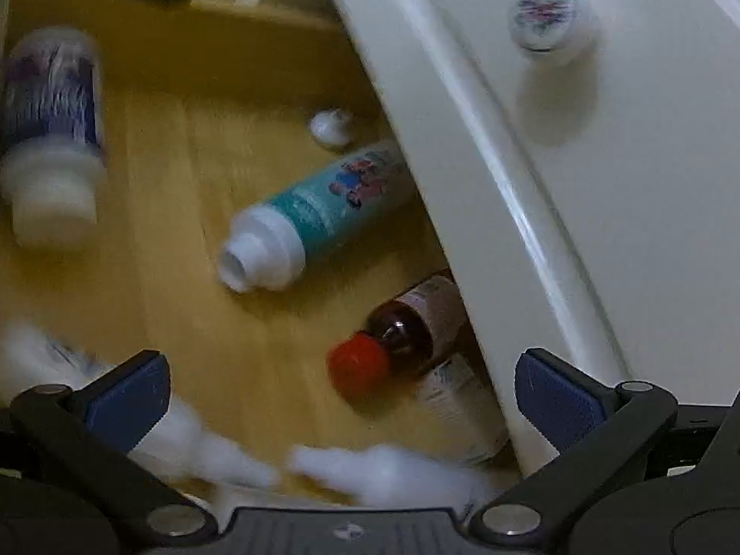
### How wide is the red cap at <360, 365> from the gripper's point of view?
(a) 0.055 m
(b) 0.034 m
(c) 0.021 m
b

